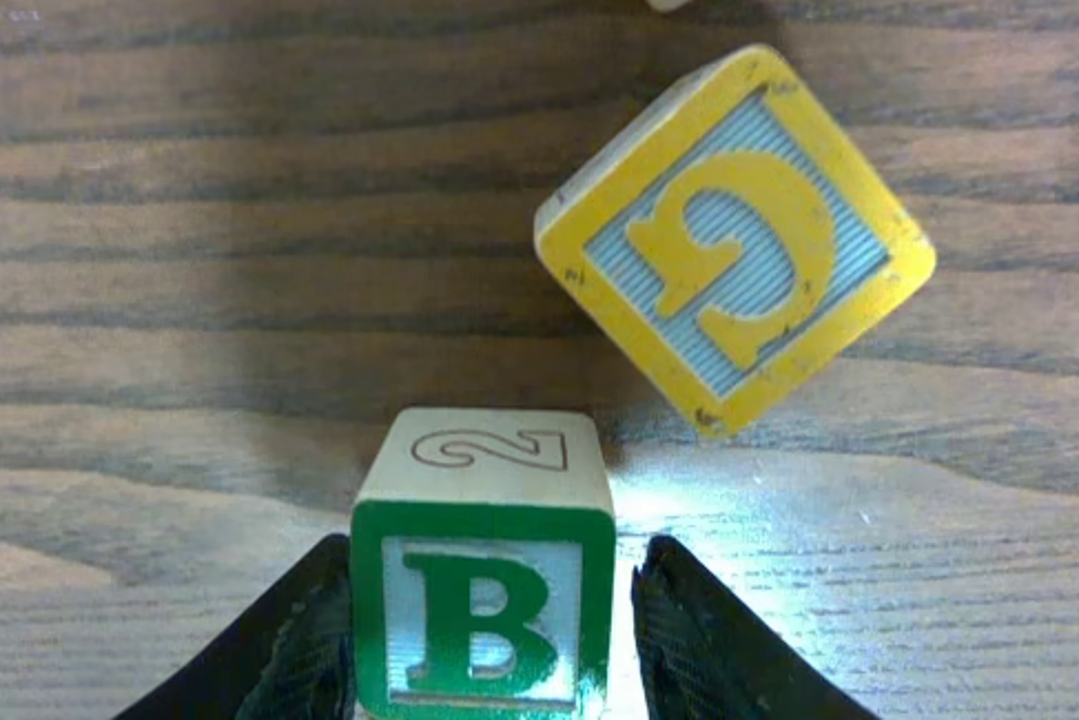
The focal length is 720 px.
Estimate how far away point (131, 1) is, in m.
0.099
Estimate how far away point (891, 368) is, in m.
0.105
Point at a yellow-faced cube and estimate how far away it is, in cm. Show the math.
Pixel: (736, 247)
Edge pixels: (615, 338), (850, 142)
Span in the image = sqrt((850 - 615)^2 + (338 - 142)^2) = 306 px
Actual span ≈ 3.0 cm
Depth = focal length * actual span / span in the image = 720 * 3.0 / 306 = 7.1 cm
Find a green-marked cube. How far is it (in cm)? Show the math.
Pixel: (484, 519)
Edge pixels: (353, 563), (612, 563)
Span in the image = 612 - 353 = 259 px
Actual span ≈ 2.9 cm
Depth = focal length * actual span / span in the image = 720 * 2.9 / 259 = 8.1 cm
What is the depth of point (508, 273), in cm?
10.5
